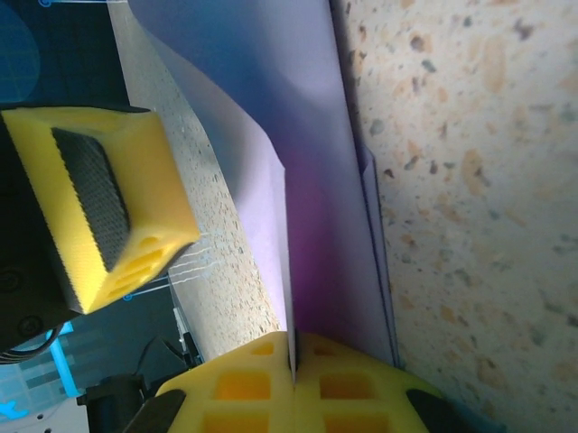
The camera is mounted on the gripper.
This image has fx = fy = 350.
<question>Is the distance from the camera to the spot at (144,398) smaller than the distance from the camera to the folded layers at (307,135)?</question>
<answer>nope</answer>
